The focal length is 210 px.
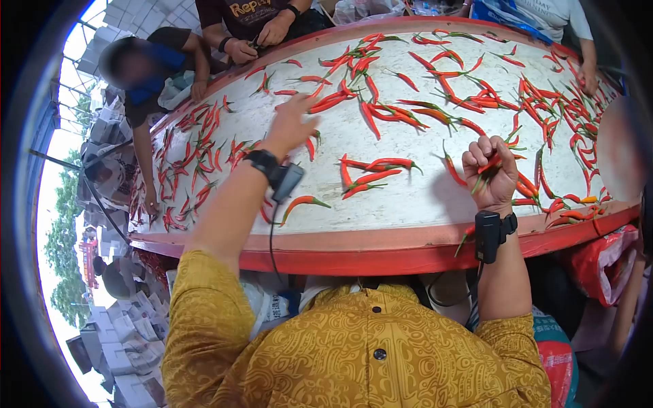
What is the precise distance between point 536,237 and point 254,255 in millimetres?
567

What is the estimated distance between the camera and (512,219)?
0.232 meters

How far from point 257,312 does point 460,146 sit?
64.3 centimetres

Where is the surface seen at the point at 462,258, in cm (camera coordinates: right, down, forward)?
(20.5, 8.6, 29.8)

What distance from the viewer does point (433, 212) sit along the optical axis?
0.344 m

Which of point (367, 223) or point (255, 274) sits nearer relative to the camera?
point (367, 223)

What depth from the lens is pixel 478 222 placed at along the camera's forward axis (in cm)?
22.9

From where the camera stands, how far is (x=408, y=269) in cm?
32.3

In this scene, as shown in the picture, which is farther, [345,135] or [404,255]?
[345,135]

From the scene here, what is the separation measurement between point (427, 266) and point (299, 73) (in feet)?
1.825

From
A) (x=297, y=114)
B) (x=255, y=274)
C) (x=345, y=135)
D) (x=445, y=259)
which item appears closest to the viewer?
(x=445, y=259)

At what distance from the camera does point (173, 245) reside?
1.717ft

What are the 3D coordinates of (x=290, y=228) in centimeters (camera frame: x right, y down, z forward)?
(-9.8, 4.3, 40.7)

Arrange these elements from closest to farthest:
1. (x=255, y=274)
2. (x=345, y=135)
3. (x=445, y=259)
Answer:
(x=445, y=259)
(x=345, y=135)
(x=255, y=274)

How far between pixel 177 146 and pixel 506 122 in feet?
3.520

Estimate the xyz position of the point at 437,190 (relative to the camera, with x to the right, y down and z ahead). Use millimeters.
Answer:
(175, -30, 346)

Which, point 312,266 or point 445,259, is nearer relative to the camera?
point 445,259

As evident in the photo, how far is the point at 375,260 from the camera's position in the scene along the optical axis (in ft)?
1.114

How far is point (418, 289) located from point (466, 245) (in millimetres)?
151

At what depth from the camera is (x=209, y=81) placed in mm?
634

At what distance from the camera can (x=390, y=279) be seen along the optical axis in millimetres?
408

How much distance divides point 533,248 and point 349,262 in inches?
13.95

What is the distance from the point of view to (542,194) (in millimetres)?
272
